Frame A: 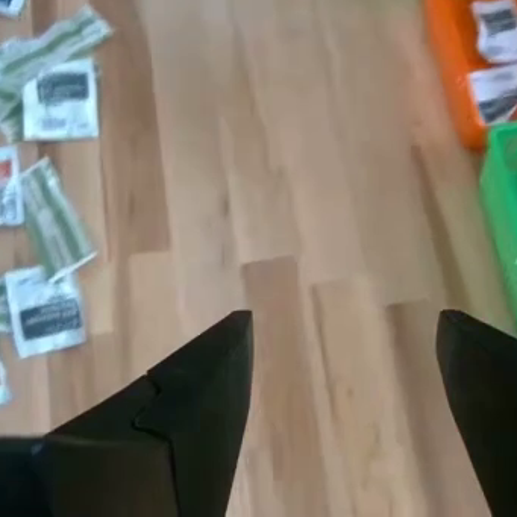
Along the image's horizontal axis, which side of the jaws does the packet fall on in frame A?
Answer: left
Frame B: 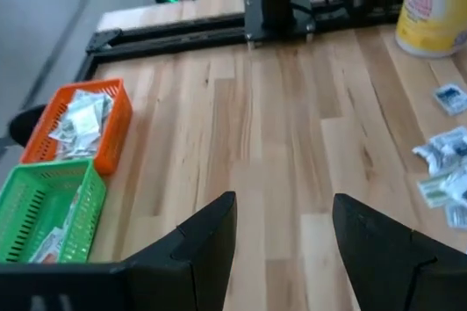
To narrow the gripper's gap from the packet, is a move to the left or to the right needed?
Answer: right
